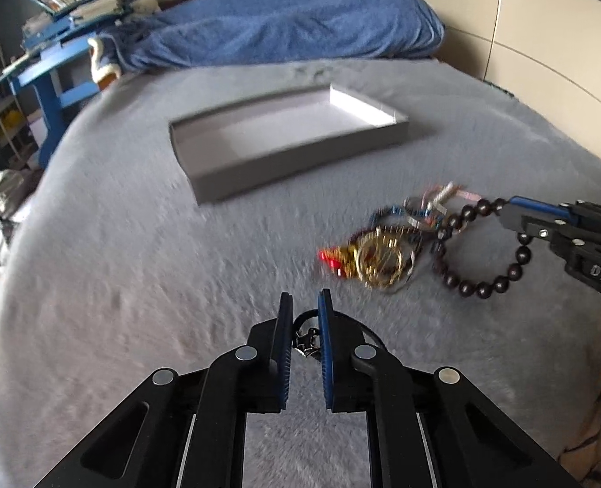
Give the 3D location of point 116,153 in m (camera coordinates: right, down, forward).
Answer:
(-0.300, -0.143, 0.352)

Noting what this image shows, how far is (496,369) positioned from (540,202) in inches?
4.97

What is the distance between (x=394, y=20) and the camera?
717mm

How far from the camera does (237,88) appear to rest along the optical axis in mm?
524

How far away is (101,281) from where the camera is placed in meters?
0.20

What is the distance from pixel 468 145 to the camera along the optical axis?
354 mm

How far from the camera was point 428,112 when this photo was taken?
1.452ft

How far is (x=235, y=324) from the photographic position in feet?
0.59

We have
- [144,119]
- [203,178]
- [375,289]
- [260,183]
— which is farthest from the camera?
[144,119]

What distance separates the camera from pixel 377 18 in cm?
73.1

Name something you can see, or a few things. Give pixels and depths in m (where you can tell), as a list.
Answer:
- dark bead bracelet (484, 251)
- small pendant (307, 342)
- shallow grey tray (298, 163): 0.280 m

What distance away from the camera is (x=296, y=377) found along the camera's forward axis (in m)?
0.16

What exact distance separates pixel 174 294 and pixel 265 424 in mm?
119

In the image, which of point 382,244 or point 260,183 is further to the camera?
point 260,183

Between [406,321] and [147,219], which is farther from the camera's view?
[147,219]

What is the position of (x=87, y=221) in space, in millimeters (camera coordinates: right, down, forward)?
(-250, -23, 247)

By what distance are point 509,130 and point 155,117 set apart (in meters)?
0.74

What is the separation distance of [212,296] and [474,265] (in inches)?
8.76
